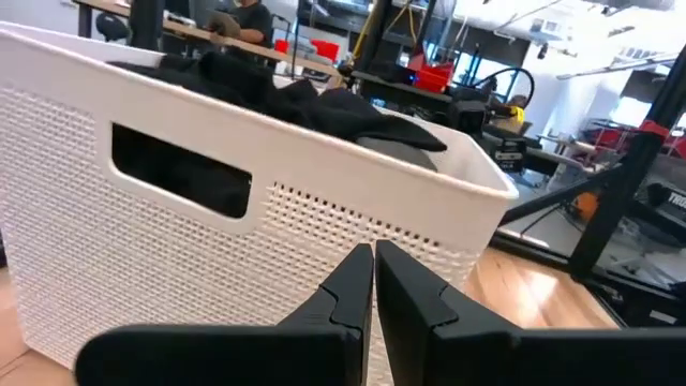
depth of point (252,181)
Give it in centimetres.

15.3cm

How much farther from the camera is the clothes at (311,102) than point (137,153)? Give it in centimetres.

11.4cm

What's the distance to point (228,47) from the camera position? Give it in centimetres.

238.5cm

